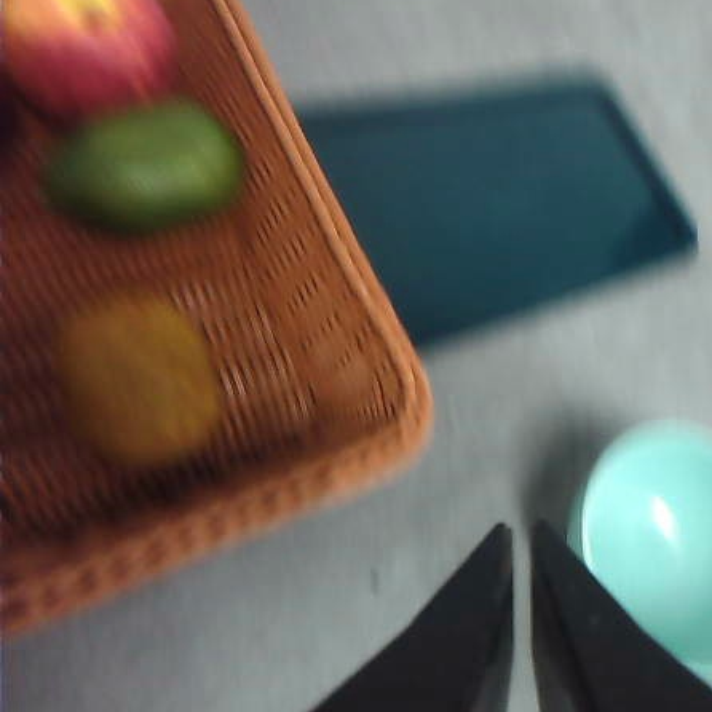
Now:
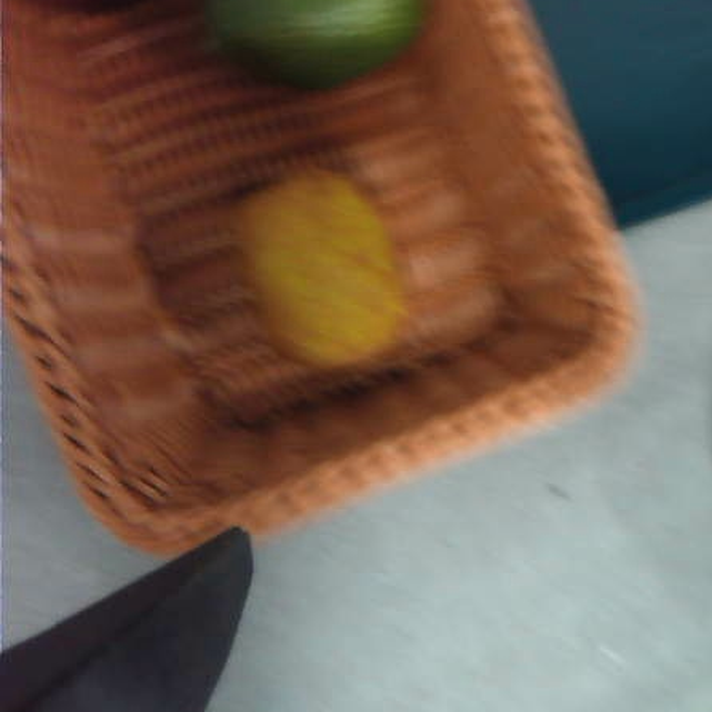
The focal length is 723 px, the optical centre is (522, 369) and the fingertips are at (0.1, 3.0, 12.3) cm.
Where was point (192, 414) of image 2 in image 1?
out of view
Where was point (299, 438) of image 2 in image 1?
[103, 531]
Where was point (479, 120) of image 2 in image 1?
[280, 254]
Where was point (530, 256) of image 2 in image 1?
[334, 360]
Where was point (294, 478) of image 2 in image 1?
[97, 552]
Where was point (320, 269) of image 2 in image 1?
[134, 366]
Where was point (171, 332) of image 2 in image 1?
out of view
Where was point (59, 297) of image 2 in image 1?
out of view
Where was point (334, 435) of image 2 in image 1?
[140, 523]
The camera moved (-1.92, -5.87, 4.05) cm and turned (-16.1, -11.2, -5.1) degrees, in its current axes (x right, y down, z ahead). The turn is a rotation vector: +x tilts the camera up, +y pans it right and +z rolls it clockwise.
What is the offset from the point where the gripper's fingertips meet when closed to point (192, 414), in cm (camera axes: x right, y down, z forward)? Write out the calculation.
Same point in image 1: out of view, so can't triangulate
Depth by eye ≈ 27.4 cm
Right of the camera = (x − centre x) × depth ÷ focal length = (192 − 522) × 27.4 ÷ 723 = -12.5 cm
Down from the camera = (y − centre y) × depth ÷ focal length = (414 − 369) × 27.4 ÷ 723 = 1.7 cm
From the fingertips = (right, down, depth) − fingertips = (-12.5, 1.7, 27.4) − (0.1, 3.0, 12.3) = (-12.6, -1.3, 15.1) cm
Is that point where the fingertips would close? no
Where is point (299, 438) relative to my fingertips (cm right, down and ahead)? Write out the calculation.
Same point in image 1: (103, 531)
Lens distortion: small
With the camera's turn undone = (103, 531) rotated by (16.1, 11.2, 5.1) degrees = (277, 292)
Shift in y = 292 − 438 = -146 px
Pixels from centre = 292 − 369 = -77 px
Depth = (focal length × move down − pixels from centre × move ahead) ÷ shift = (723 × (-5.87) − (-77) × 4.05) ÷ (-146) = (-4244.01 − (-311.85)) ÷ (-146) = -3932.16 ÷ (-146) = 26.9 cm
Right of the camera = (x − centre x) × depth ÷ focal length = (299 − 522) × 26.9 ÷ 723 = -8.3 cm
Down from the camera = (y − centre y) × depth ÷ focal length = (438 − 369) × 26.9 ÷ 723 = 2.6 cm
From the fingertips = (right, down, depth) − fingertips = (-8.3, 2.6, 26.9) − (0.1, 3.0, 12.3) = (-8.4, -0.4, 14.6) cm
Is that point where the fingertips would close? no
